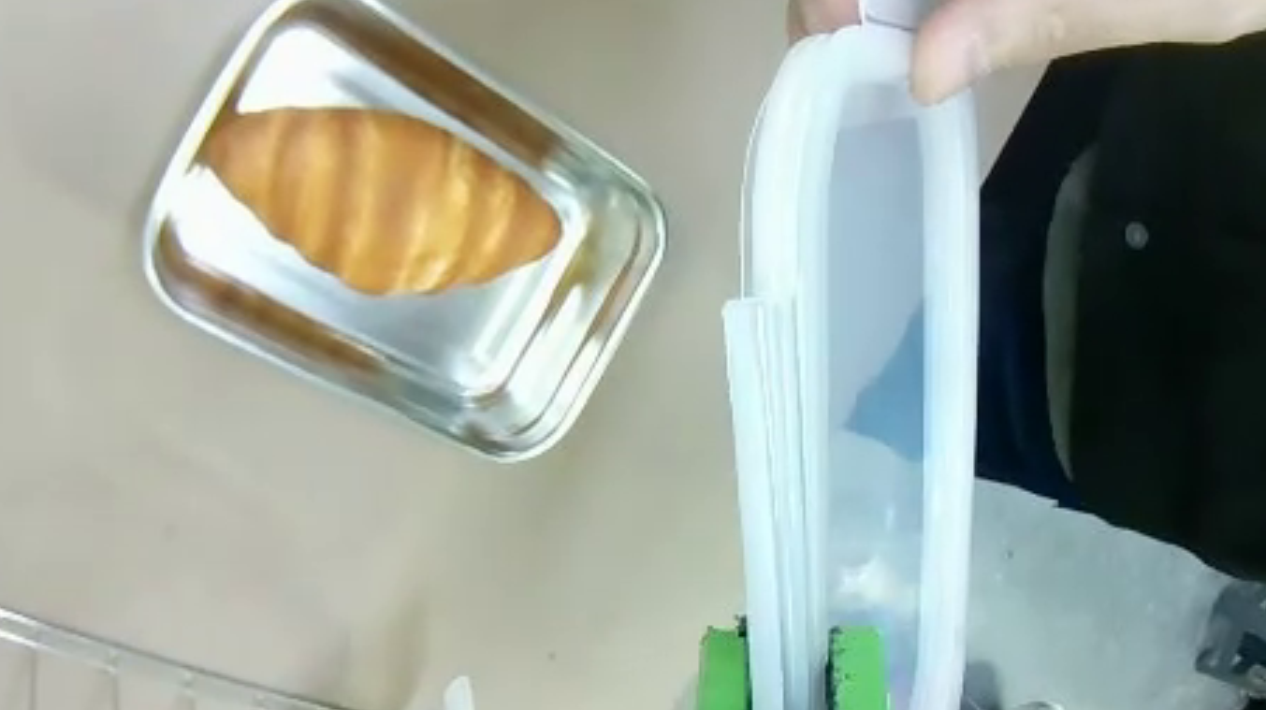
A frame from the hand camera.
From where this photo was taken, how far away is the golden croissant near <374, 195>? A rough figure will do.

0.35 metres

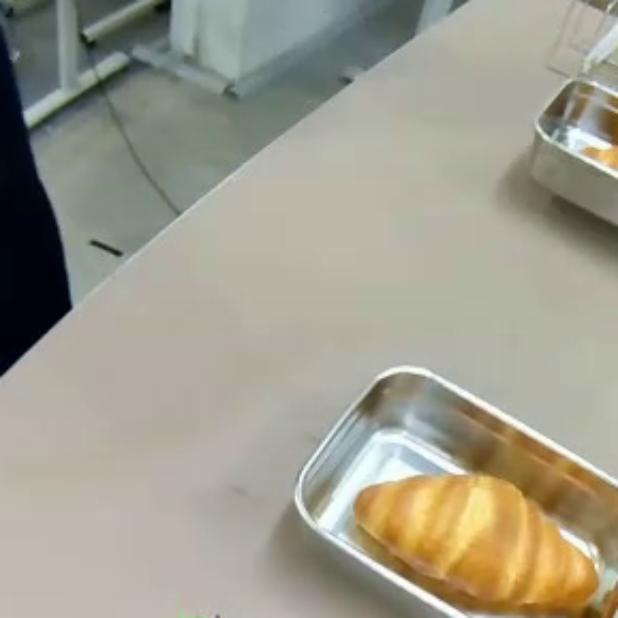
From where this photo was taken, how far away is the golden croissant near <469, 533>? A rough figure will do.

0.42 metres

